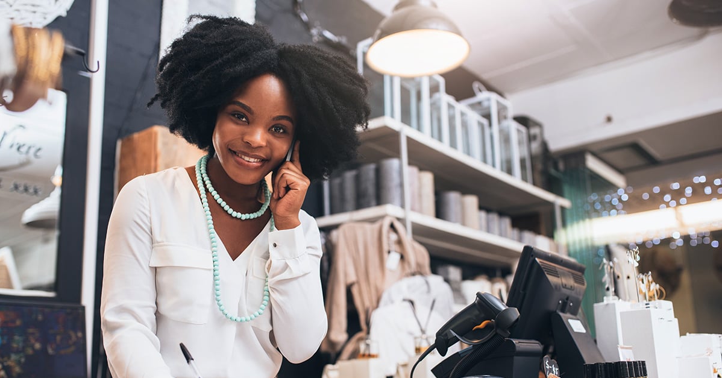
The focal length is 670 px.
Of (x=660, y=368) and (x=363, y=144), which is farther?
(x=363, y=144)

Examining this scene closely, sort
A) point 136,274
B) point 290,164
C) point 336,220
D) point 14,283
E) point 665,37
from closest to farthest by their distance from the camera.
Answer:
point 136,274
point 290,164
point 14,283
point 336,220
point 665,37

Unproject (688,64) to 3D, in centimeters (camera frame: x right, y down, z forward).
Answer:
(229, -87, 464)

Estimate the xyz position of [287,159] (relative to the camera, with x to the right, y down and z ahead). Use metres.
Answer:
(-0.16, -0.06, 1.42)

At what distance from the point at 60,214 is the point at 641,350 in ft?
5.78

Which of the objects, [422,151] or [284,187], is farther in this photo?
[422,151]

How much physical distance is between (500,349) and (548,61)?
3936mm

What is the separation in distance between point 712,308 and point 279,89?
7385 millimetres

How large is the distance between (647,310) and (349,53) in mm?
2414

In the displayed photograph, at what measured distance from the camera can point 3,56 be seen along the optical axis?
81.4 inches

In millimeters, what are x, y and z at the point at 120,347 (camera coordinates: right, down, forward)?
(-393, 259, 1089)

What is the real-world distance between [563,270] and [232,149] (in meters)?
0.82

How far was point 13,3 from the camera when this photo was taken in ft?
6.93

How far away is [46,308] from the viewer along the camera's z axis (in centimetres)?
203

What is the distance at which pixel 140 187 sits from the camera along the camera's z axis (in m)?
1.23

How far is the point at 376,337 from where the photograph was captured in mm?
2625

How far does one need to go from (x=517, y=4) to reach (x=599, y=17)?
0.61 metres

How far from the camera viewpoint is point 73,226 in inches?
86.3

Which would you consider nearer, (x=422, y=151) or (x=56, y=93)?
(x=56, y=93)

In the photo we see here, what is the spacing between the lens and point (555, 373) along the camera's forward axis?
1.34m

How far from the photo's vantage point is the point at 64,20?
227 cm

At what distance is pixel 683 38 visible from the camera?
4.59 m

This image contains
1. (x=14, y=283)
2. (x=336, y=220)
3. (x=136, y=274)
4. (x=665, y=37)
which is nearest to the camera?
(x=136, y=274)
